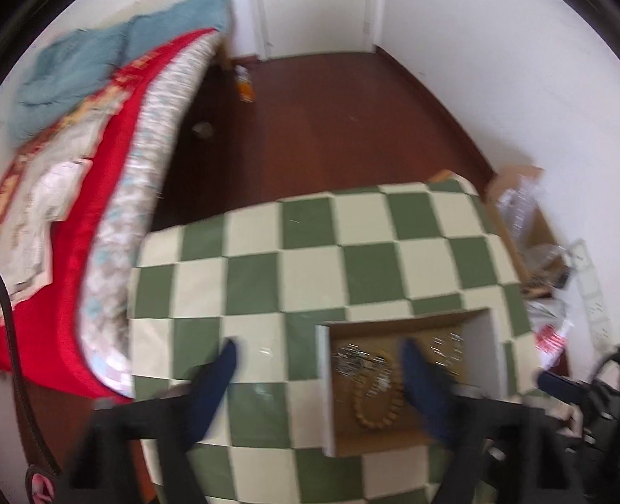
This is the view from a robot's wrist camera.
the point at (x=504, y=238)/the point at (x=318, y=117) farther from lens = point at (x=318, y=117)
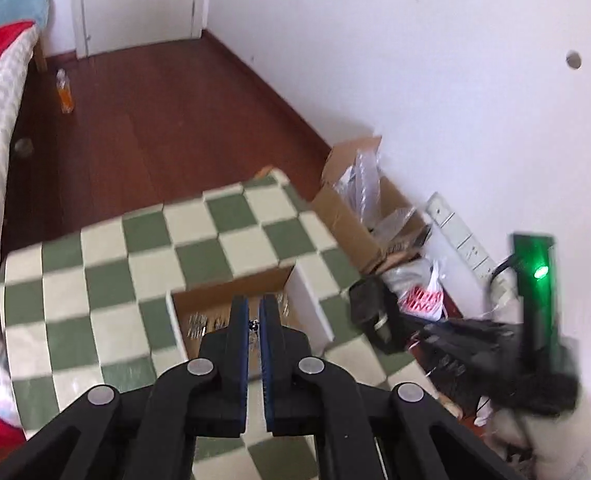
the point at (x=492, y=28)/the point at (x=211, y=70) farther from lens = point at (x=211, y=70)
